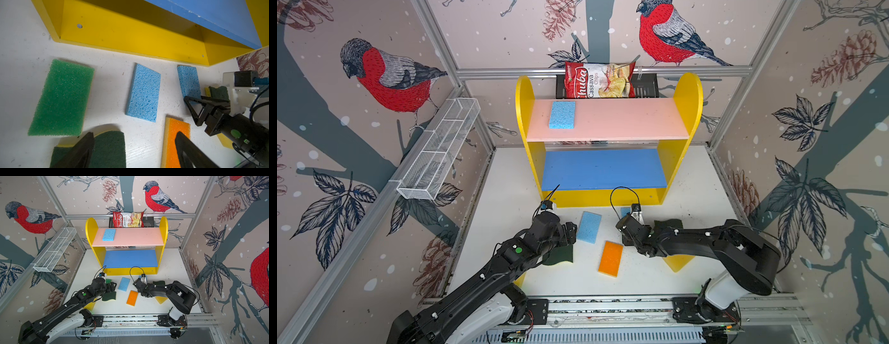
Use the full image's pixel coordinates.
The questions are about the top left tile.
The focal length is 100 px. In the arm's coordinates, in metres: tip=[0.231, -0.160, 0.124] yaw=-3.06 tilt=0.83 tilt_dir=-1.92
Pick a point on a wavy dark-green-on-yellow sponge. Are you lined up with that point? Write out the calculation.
Wavy dark-green-on-yellow sponge: pixel (108, 146)
Where the gripper would land, going straight down: (109, 123)
Offset right in the image ≈ -0.004 m
Offset up in the image ≈ -0.035 m
Image right, in the arm's axes = (cos(yaw), sin(yaw)) = (cos(-3.06), sin(-3.06)) = (-0.997, -0.082)
Image up, in the arm's axes = (-sin(yaw), cos(yaw)) = (0.082, -0.997)
Move = offset right × image right + offset up × image up = -0.004 × (-0.997, -0.082) + (-0.035) × (0.082, -0.997) = (0.001, 0.035) m
Goal = tip + move = (0.231, -0.160) + (0.001, 0.035) = (0.232, -0.125) m
Length of the move = √(0.001² + 0.035²) = 0.035 m
Lined up (within 0.02 m)? 0.035 ≥ 0.02, so no
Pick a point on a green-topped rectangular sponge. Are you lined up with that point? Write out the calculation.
Green-topped rectangular sponge: pixel (62, 99)
Where the gripper would land, going straight down: (109, 123)
Offset right in the image ≈ -0.083 m
Offset up in the image ≈ 0.041 m
Image right, in the arm's axes = (cos(yaw), sin(yaw)) = (cos(-3.06), sin(-3.06)) = (-0.997, -0.082)
Image up, in the arm's axes = (-sin(yaw), cos(yaw)) = (0.082, -0.997)
Move = offset right × image right + offset up × image up = -0.083 × (-0.997, -0.082) + 0.041 × (0.082, -0.997) = (0.086, -0.034) m
Goal = tip + move = (0.231, -0.160) + (0.086, -0.034) = (0.317, -0.194) m
Length of the move = √(0.086² + (-0.034)²) = 0.092 m
Lined up (within 0.02 m)? 0.092 ≥ 0.02, so no
